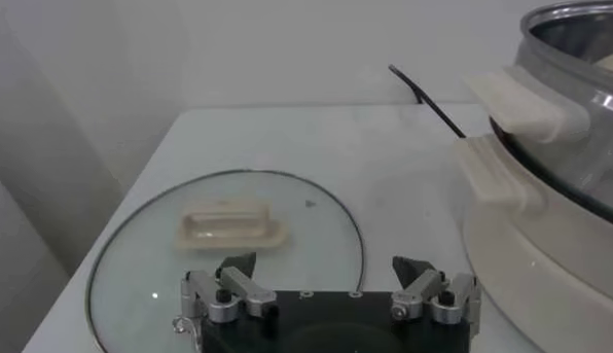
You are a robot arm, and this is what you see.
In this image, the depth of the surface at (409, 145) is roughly 512 mm.
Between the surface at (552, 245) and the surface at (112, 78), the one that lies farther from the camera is the surface at (112, 78).
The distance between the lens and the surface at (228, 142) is 527 mm.
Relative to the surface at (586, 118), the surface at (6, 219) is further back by 381 mm.
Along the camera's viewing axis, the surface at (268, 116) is 593 mm out.
